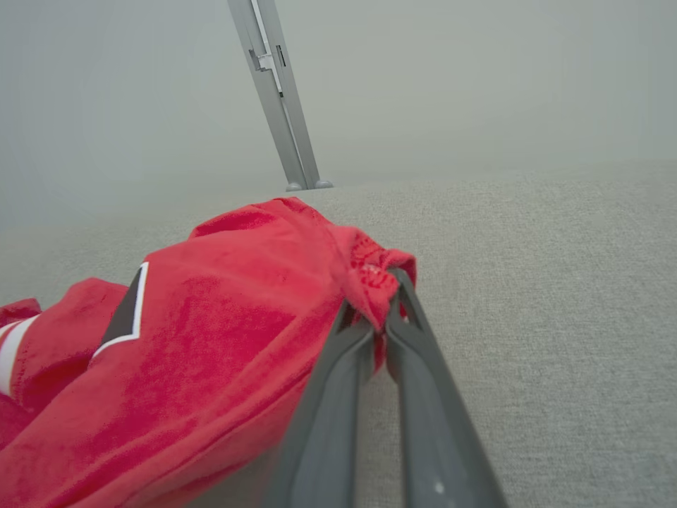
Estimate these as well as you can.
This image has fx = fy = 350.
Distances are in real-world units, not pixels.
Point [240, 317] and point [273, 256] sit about 48 mm from each other.
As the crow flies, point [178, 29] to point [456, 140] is 541 mm.
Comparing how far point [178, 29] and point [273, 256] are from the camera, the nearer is point [273, 256].
